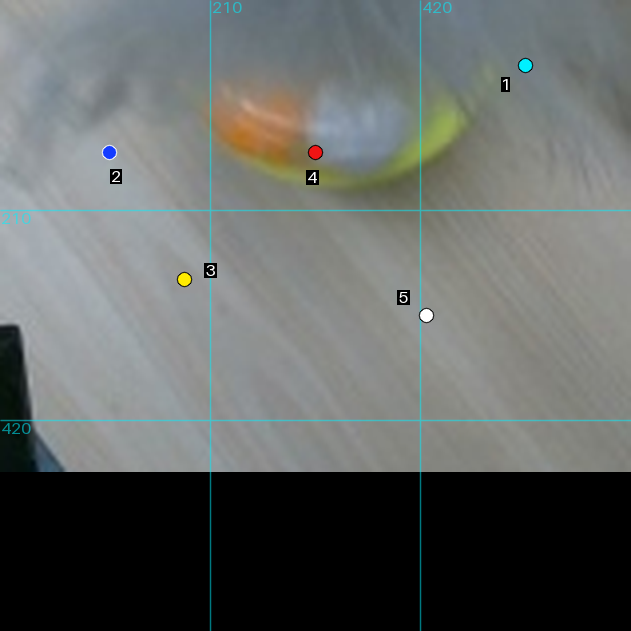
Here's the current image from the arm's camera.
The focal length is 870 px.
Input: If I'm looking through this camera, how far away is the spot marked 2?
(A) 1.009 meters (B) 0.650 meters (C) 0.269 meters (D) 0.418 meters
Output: C
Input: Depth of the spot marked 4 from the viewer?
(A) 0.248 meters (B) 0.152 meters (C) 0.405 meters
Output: A
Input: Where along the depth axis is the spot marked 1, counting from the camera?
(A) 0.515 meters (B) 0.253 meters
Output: B
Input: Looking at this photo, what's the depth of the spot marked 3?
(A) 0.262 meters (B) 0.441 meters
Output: A
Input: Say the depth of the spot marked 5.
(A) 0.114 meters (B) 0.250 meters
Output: B
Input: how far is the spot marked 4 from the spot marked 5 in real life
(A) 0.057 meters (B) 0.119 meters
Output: A
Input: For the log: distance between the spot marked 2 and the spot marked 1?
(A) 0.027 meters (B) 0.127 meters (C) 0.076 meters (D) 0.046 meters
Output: B
